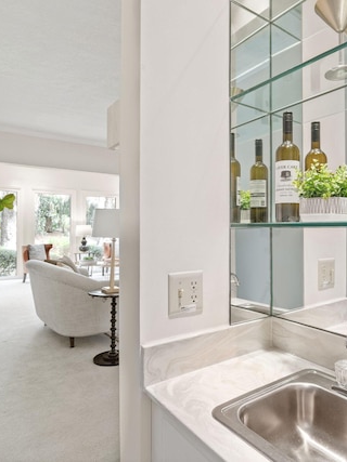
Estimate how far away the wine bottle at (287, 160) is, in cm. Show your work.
Opposite edges: (287, 111), (287, 222)
Real size: about 36.5 cm
Apparent size = 222 - 111 = 111 px
Focal length: about 330 px
Distance = focal length * real size / apparent size = 330 * 36.5 / 111 = 108.5 cm
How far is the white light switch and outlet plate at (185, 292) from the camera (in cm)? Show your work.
Opposite edges: (185, 271), (185, 316)
Real size: about 13.6 cm
Apparent size = 316 - 271 = 45 px
Distance = focal length * real size / apparent size = 330 * 13.6 / 45 = 99.7 cm
